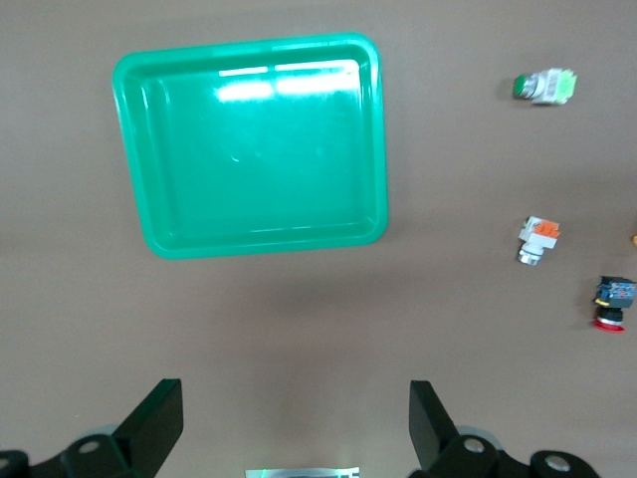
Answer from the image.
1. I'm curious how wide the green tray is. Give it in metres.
0.330 meters
